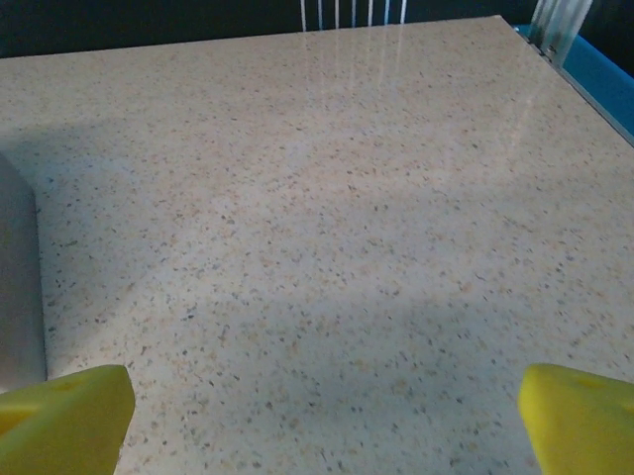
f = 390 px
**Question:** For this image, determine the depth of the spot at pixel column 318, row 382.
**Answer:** 18.3 centimeters

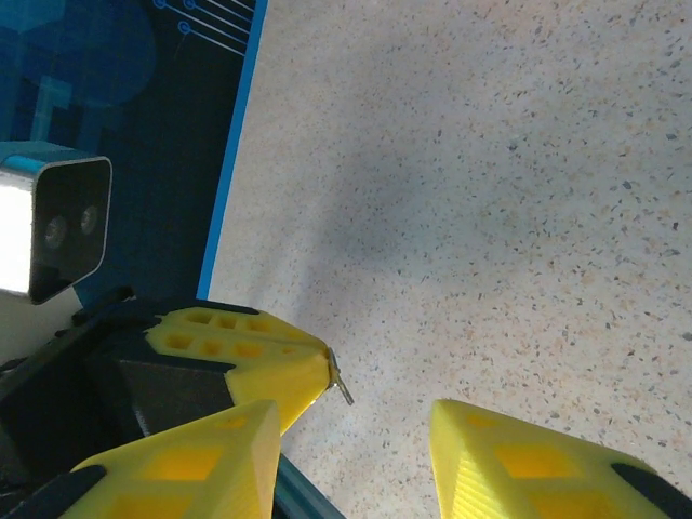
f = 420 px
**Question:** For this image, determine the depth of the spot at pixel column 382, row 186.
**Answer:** 34.9 centimeters

